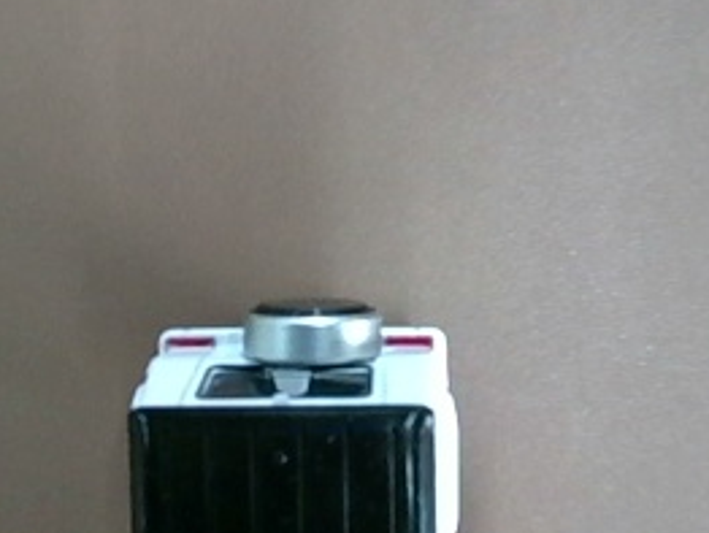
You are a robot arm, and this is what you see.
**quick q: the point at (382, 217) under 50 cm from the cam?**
Yes

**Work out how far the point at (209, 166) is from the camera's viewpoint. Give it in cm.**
19.8

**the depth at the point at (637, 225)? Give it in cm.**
19.9

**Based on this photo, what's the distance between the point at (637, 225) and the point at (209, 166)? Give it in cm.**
8.2

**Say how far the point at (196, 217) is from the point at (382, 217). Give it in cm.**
3.5

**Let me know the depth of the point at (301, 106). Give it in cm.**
19.8

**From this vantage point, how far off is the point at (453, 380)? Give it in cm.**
19.9

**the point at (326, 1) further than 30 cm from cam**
No

